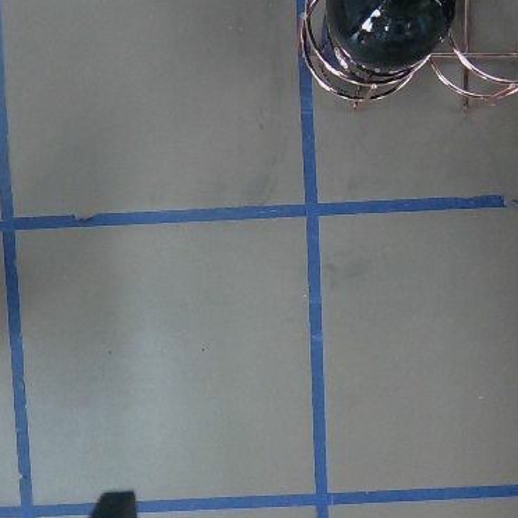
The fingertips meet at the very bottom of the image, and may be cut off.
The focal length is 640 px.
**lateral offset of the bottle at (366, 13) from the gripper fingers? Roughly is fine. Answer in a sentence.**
The left-right offset of the bottle at (366, 13) with respect to the end effector is 3 centimeters right.

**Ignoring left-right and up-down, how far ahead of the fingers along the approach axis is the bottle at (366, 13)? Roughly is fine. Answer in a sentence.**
To be level with the bottle at (366, 13), the gripper must still advance 19 centimeters.

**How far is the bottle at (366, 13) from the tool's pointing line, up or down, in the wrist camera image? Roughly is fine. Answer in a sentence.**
Seen from the wrist camera, the bottle at (366, 13) sits off the gripper axis vertically, at 17 centimeters up.

